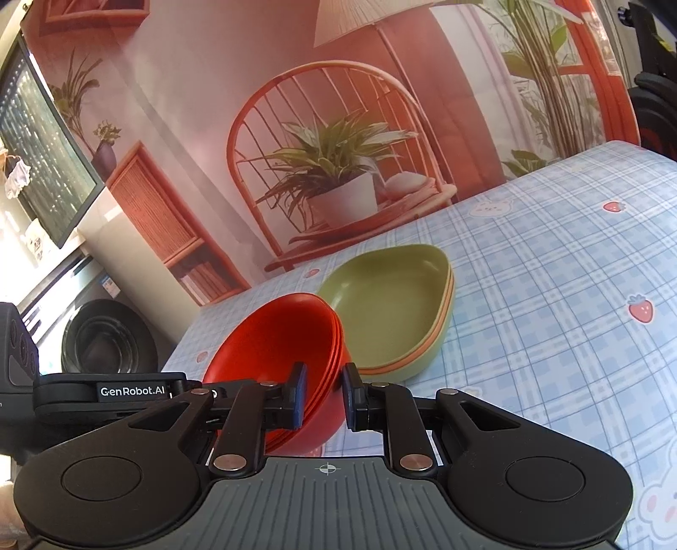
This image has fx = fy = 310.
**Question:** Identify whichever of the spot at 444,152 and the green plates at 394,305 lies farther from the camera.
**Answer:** spot at 444,152

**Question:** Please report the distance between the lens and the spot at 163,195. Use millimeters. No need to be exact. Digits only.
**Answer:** 653

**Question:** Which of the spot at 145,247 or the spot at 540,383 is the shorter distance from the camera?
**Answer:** spot at 540,383

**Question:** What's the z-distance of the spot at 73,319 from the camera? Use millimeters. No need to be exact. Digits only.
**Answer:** 992

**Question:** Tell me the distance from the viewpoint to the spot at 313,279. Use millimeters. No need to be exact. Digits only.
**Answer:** 488

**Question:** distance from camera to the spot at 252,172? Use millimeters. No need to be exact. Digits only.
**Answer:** 606

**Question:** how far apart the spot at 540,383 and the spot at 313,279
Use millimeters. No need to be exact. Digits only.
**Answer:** 364

